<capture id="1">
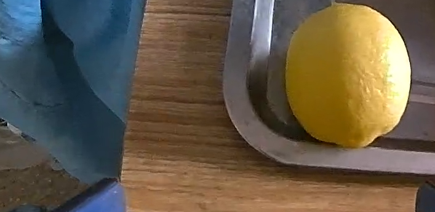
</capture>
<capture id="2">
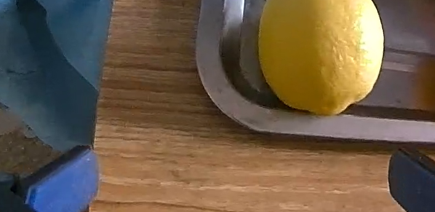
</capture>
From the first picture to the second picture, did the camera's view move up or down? down
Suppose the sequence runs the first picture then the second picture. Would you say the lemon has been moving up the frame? yes
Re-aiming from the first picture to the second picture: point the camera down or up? down
